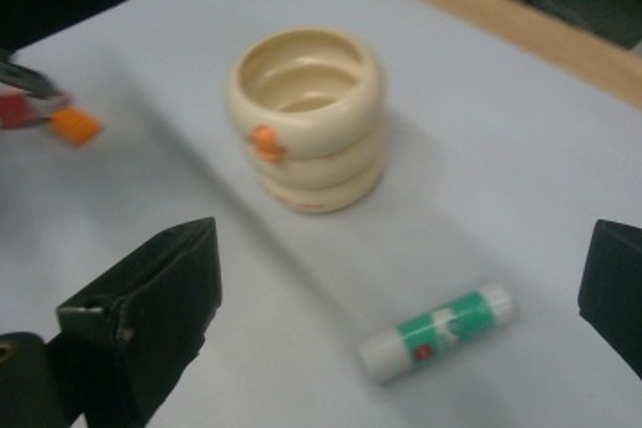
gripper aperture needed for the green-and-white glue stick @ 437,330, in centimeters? Probably around 2.4 centimeters.
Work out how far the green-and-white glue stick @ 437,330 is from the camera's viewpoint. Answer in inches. 8.9 inches, roughly.
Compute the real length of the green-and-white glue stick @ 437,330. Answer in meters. Best guess, 0.097 meters.
